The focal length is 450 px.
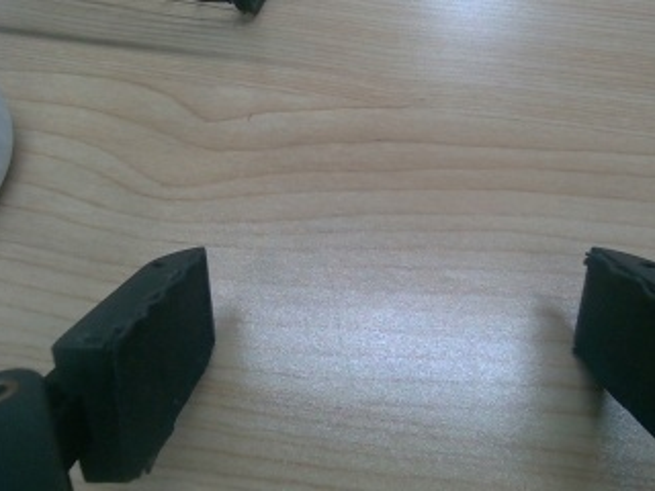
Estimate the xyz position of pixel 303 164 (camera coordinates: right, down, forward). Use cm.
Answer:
(-0.6, -2.3, 12.8)

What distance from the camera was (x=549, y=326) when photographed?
0.331 ft

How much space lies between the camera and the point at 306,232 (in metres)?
0.117

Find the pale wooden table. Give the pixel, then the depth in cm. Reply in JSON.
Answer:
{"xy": [414, 131], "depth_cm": 13.1}

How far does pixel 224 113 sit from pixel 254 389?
8.4 centimetres

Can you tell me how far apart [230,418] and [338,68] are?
0.109m

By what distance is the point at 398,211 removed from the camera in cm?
11.8

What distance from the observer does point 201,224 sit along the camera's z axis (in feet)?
0.395

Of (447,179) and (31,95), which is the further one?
(31,95)

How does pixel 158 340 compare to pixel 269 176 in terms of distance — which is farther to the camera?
pixel 269 176

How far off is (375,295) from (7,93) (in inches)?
5.34

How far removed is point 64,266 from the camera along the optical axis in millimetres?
117

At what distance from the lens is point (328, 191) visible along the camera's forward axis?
123 millimetres

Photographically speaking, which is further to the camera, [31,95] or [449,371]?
[31,95]

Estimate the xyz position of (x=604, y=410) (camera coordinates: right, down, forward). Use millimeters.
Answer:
(60, 36, 92)

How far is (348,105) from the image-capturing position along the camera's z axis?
137 millimetres

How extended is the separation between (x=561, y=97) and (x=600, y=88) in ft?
0.044

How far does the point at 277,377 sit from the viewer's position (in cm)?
10.0
